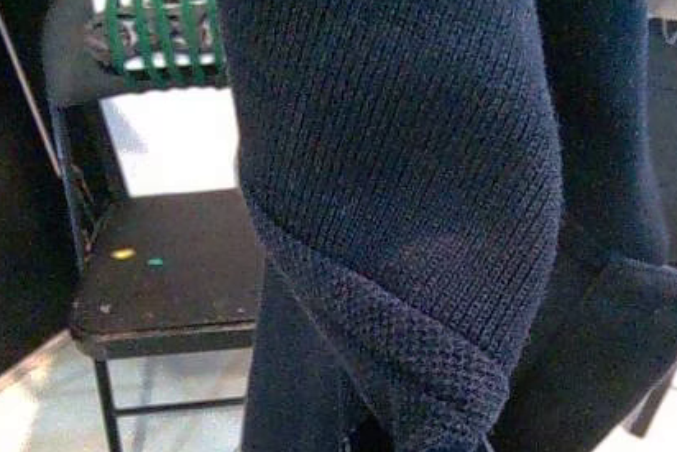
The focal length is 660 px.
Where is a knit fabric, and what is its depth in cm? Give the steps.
Pixel: (400, 166)
Edges: (293, 291), (551, 260)
Size in pixels = sqrt((551 - 293)^2 + (291 - 260)^2) = 260 px
True size ≈ 3.3 cm
Depth = focal length * true size / size in pixels = 660 * 3.3 / 260 = 8.4 cm
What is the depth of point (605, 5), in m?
0.10
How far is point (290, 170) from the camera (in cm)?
8.6
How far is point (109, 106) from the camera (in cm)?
101.6
